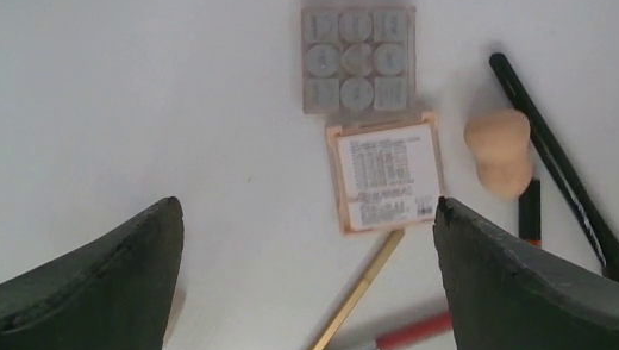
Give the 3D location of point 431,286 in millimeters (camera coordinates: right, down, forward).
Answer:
(80, 73, 339)

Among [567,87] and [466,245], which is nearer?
[466,245]

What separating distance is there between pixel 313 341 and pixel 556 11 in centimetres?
26.4

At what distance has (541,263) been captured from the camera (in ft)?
0.309

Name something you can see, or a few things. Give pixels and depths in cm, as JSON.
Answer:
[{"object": "labelled tan compact", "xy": [386, 179], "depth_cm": 31.9}, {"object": "gold stick", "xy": [337, 322], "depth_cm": 33.8}, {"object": "beige sponge", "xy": [500, 149], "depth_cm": 29.6}, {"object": "red lip stick", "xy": [396, 342], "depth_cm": 33.3}, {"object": "grey palette", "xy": [360, 57], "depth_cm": 30.9}]

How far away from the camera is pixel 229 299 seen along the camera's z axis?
1.116 feet

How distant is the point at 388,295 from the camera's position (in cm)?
34.0

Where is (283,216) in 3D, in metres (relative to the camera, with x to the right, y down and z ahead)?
(-0.017, 0.026, 0.333)

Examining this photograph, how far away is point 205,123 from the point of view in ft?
1.069

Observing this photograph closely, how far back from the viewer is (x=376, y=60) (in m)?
0.309

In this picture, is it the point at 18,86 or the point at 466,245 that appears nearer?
the point at 466,245

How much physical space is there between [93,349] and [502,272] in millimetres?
75

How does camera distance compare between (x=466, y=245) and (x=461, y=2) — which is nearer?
(x=466, y=245)

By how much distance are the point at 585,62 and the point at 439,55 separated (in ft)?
0.307

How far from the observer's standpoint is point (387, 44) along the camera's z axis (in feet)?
1.010

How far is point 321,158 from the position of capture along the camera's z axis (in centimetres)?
32.8

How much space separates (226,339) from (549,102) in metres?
0.260

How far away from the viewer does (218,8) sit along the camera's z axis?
1.040ft
